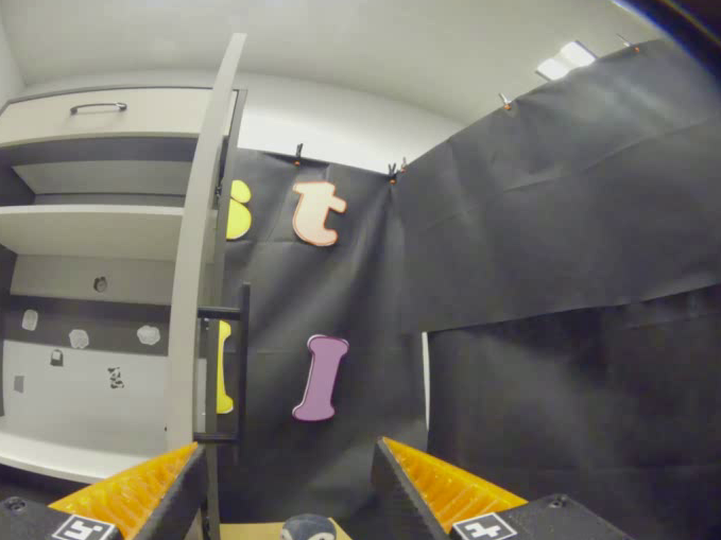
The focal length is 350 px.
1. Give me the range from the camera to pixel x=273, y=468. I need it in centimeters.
91.1 centimetres
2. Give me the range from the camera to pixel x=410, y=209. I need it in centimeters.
120.5 centimetres
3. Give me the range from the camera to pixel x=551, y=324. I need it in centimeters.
71.7 centimetres
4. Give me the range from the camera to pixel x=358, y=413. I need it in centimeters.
107.2 centimetres
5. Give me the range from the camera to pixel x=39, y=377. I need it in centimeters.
44.4 centimetres
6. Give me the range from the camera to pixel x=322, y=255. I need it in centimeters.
114.7 centimetres
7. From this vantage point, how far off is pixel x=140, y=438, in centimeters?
52.0 centimetres
